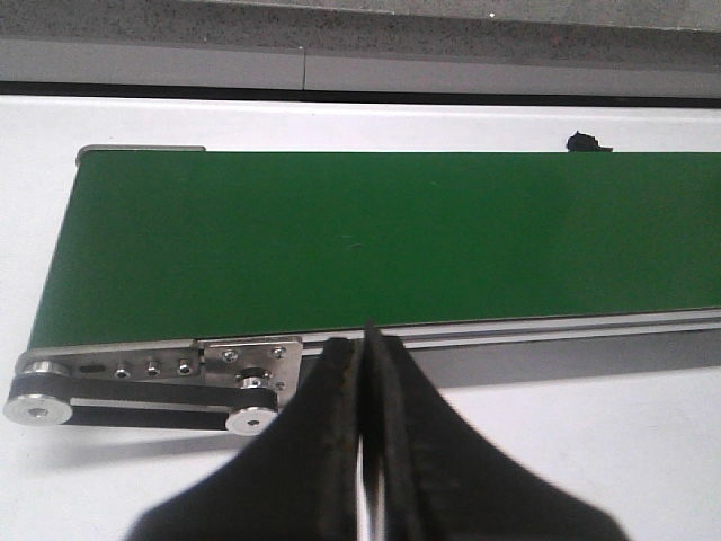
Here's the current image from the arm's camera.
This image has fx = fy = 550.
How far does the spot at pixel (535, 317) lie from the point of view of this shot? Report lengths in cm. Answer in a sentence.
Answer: The spot at pixel (535, 317) appears at a camera distance of 31.3 centimetres.
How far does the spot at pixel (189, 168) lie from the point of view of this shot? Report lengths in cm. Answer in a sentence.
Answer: The spot at pixel (189, 168) appears at a camera distance of 36.2 centimetres.
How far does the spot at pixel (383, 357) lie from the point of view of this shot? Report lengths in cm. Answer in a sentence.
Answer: The spot at pixel (383, 357) appears at a camera distance of 10.9 centimetres.
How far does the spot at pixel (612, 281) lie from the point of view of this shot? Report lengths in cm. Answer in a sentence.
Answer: The spot at pixel (612, 281) appears at a camera distance of 33.8 centimetres.
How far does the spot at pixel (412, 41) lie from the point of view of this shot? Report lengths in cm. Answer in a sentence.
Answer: The spot at pixel (412, 41) appears at a camera distance of 52.1 centimetres.
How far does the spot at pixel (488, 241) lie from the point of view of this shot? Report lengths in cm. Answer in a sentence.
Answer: The spot at pixel (488, 241) appears at a camera distance of 34.9 centimetres.
